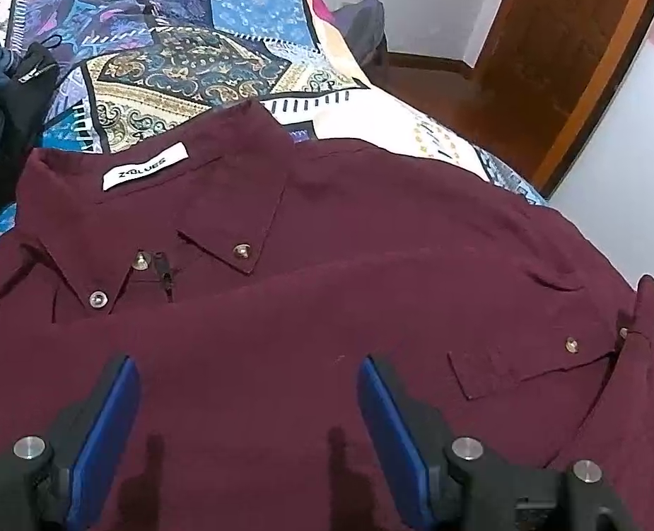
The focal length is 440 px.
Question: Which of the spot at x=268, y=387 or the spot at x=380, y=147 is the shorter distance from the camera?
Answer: The spot at x=268, y=387 is the nearer one.

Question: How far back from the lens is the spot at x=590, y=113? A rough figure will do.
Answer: Depth: 1.05 m.

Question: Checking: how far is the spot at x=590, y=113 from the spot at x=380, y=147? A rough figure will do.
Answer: I'd say 1.10 m.

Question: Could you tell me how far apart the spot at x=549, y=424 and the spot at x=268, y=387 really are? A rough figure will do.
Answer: 0.13 m or so.

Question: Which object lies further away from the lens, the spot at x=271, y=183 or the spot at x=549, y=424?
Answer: Probably the spot at x=271, y=183.

